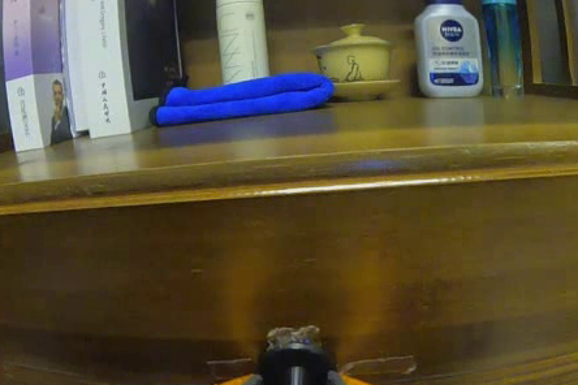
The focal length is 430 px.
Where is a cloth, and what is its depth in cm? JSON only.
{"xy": [244, 98], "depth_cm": 30.7}
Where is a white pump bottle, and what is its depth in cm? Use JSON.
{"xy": [241, 14], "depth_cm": 33.0}
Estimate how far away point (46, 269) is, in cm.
13.8
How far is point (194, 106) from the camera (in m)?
0.301
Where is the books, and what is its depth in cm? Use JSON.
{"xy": [94, 14], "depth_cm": 24.9}
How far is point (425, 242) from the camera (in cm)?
12.8
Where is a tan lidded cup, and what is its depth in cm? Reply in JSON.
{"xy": [354, 56], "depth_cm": 35.1}
